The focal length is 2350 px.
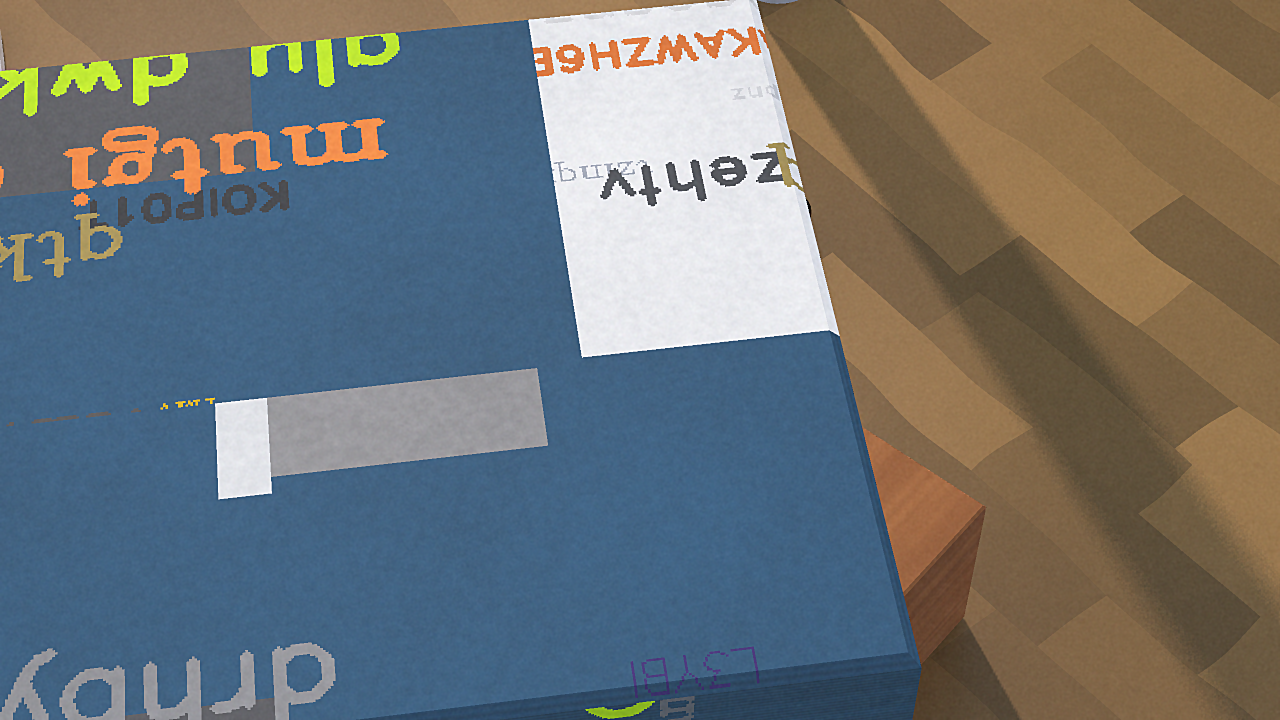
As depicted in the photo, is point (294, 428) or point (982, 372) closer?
point (294, 428)

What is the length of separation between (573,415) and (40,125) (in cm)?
5.0

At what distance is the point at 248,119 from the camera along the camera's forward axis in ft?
0.589

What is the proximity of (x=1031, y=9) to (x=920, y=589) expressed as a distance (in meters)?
0.142

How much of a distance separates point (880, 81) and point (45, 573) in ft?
0.878

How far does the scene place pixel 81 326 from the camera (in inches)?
6.58

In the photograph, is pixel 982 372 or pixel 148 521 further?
pixel 982 372

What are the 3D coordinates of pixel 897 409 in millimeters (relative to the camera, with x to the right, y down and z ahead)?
(39, 8, 358)

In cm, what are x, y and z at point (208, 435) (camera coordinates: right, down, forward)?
(-3.0, 0.5, 16.1)

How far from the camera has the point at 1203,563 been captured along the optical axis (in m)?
0.341

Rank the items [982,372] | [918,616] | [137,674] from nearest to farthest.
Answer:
[137,674], [918,616], [982,372]

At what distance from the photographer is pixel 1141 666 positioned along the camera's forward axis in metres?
0.330

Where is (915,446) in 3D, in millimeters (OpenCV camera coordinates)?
(41, 13, 354)

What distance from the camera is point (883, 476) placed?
316 mm

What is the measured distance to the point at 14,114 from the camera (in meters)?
0.180

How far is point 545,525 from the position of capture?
156 millimetres

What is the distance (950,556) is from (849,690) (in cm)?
16.3

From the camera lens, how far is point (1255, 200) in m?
0.385

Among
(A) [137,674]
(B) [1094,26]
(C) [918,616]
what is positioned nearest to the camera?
(A) [137,674]

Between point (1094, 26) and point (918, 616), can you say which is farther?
point (1094, 26)

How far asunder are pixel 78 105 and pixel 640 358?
0.050m

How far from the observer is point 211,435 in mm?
161

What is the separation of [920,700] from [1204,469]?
60mm
